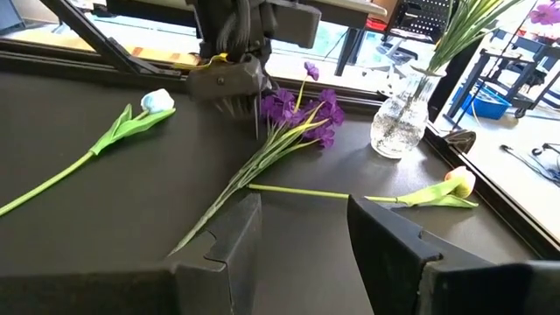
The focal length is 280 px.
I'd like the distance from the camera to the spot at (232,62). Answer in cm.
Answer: 22.5
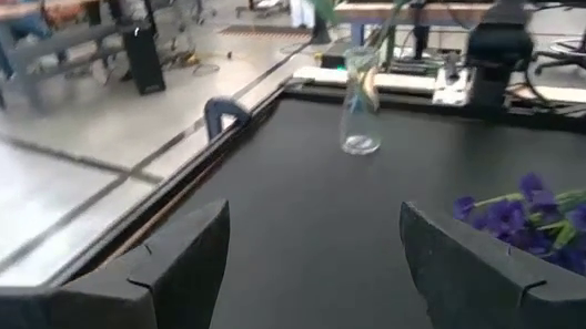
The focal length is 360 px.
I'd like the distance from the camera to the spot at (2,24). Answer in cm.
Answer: 274.3
